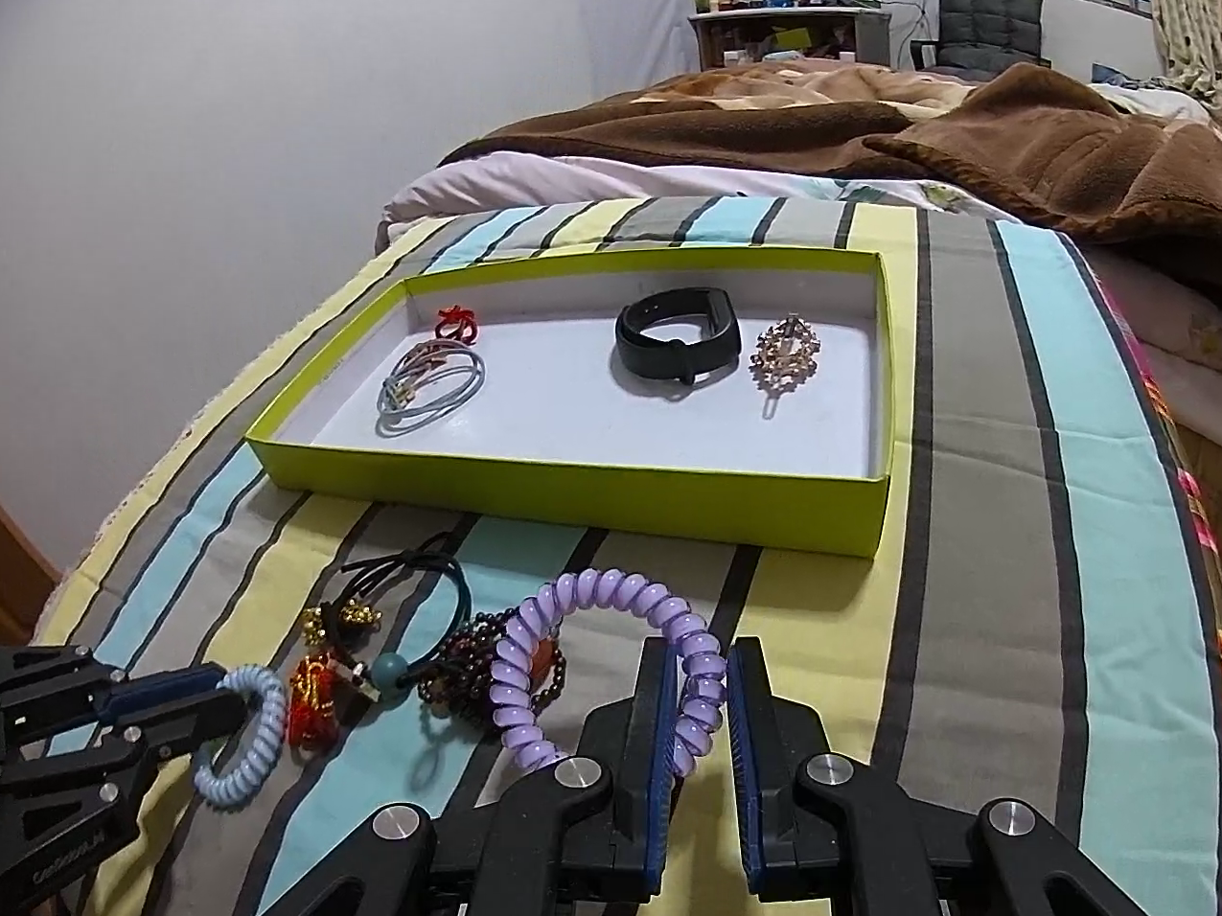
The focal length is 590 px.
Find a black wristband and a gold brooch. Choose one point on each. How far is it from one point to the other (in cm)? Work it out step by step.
Black wristband: at (659, 360), depth ≈ 23.7 cm
Gold brooch: at (782, 360), depth ≈ 24.2 cm
Difference across the image ≈ 5.1 cm
Depth difference = 24.2 − 23.7 = 0.5 cm
Distance = √(difference across the image² + depth difference²) = √(5.1² + 0.5²) = 5.1 cm
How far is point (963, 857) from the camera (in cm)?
6.0
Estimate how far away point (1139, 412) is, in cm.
19.3
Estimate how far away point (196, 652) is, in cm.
17.9
